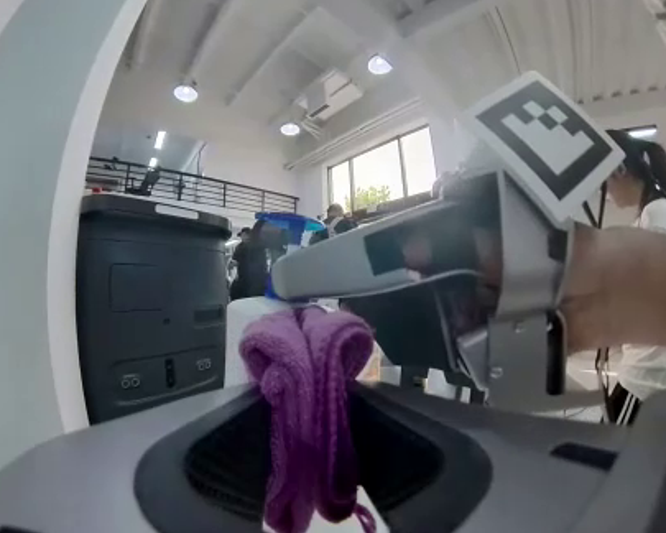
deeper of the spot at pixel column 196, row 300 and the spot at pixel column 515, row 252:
The spot at pixel column 196, row 300
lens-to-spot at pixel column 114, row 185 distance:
3702 millimetres
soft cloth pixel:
column 306, row 410
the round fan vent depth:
Not visible
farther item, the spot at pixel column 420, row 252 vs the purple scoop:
Purple scoop not found
